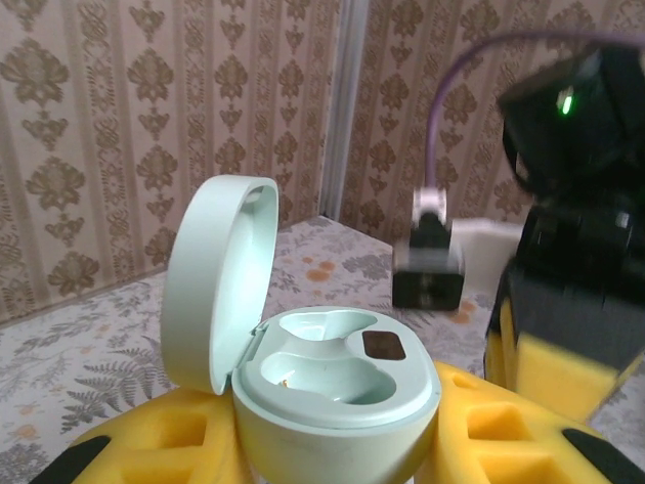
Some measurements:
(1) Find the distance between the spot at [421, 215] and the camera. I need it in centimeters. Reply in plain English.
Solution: The spot at [421, 215] is at a depth of 23.6 centimeters.
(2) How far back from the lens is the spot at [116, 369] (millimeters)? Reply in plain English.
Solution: In camera coordinates, the spot at [116, 369] has a depth of 459 millimeters.
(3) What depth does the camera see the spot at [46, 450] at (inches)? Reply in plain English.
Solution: In camera coordinates, the spot at [46, 450] has a depth of 14.4 inches.
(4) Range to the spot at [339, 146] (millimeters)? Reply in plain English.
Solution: The camera is separated from the spot at [339, 146] by 914 millimeters.
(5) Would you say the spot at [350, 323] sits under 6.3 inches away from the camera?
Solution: Yes
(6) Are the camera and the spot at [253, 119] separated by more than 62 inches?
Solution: No
